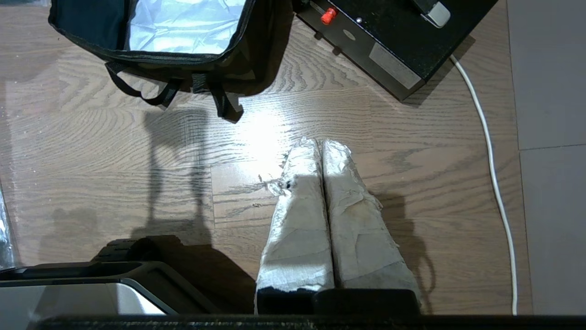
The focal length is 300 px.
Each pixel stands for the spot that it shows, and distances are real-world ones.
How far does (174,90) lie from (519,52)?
2.225 ft

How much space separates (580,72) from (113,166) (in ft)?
2.749

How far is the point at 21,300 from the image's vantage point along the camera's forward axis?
1.133 ft

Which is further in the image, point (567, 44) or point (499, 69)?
point (499, 69)

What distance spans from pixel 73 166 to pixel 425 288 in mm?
766

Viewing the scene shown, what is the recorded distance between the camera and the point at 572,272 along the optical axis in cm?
47.4

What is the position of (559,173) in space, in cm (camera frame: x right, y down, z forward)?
(44.3, 0.8, 48.2)

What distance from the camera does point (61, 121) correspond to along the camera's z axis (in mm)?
620

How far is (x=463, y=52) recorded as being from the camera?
0.574 metres

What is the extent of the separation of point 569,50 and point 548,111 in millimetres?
97

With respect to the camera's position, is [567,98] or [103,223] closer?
[567,98]

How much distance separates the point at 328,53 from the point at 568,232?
521 mm

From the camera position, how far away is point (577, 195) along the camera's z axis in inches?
17.83

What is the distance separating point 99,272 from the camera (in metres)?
0.360

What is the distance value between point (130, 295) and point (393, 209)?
45.7 cm

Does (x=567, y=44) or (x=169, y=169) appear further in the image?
(x=169, y=169)

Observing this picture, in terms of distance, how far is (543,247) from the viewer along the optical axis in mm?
529

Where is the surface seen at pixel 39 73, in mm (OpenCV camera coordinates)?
(-543, -206, 622)

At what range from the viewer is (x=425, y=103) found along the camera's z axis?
1.892 feet

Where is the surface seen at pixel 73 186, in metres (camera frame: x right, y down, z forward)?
(-0.465, 0.036, 0.618)

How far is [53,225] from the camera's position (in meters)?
0.620
